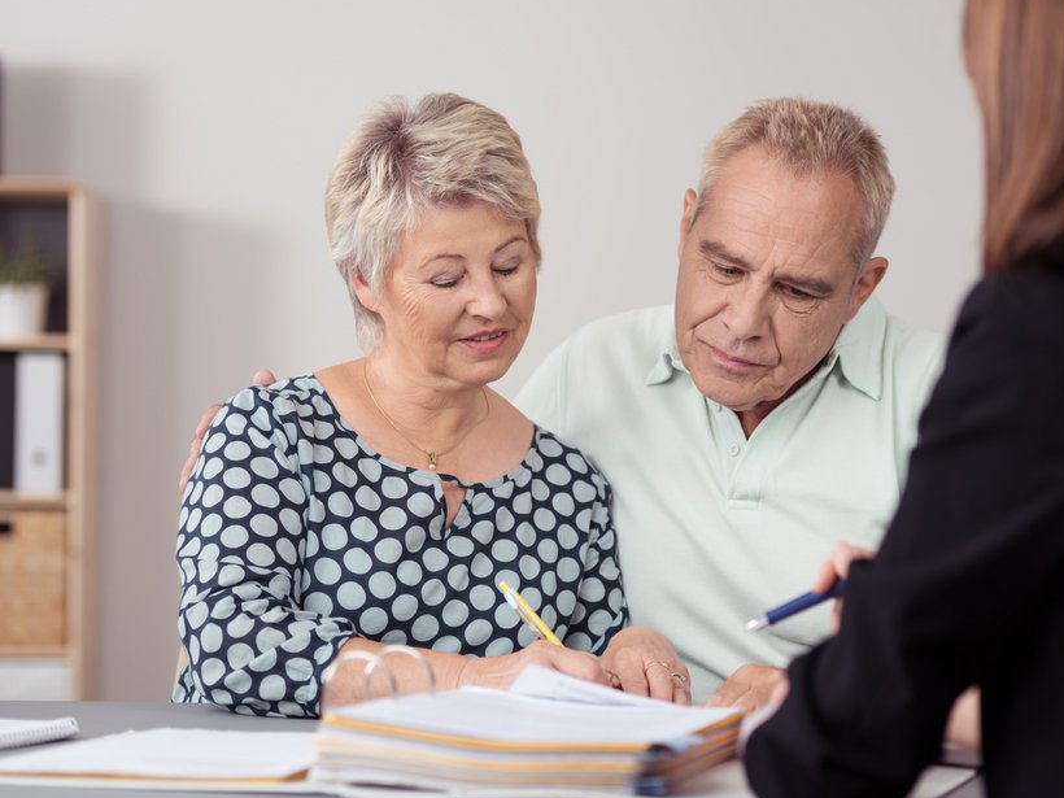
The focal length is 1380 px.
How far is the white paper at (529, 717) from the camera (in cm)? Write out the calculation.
Edges: (349, 707), (701, 732)
Real span ≈ 29.5 cm
Apparent span = sqrt((701 - 349)^2 + (732 - 707)^2) = 353 px
Distance from the camera = focal length * real span / apparent span = 1380 * 29.5 / 353 = 115.3 cm
